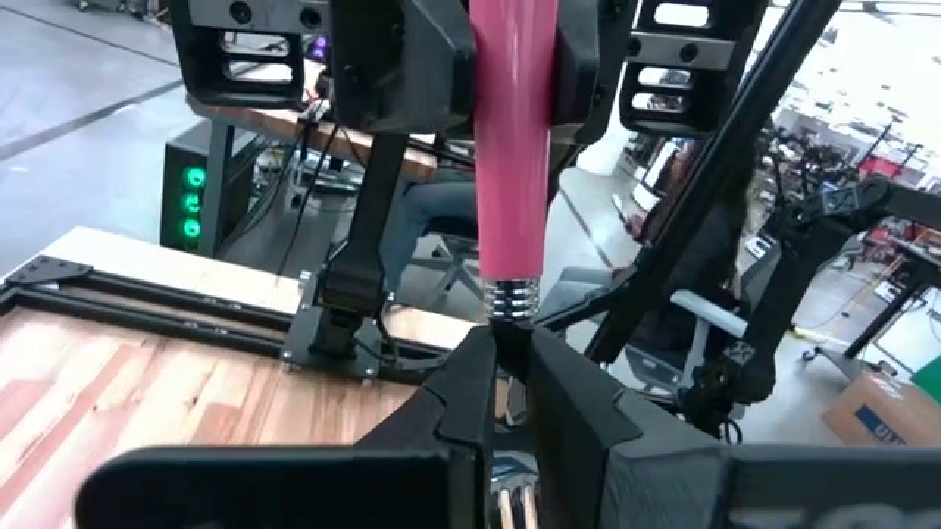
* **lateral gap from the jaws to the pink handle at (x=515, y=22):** left by 3 mm
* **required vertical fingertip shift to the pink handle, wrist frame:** up by 67 mm
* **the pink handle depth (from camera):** 81 mm
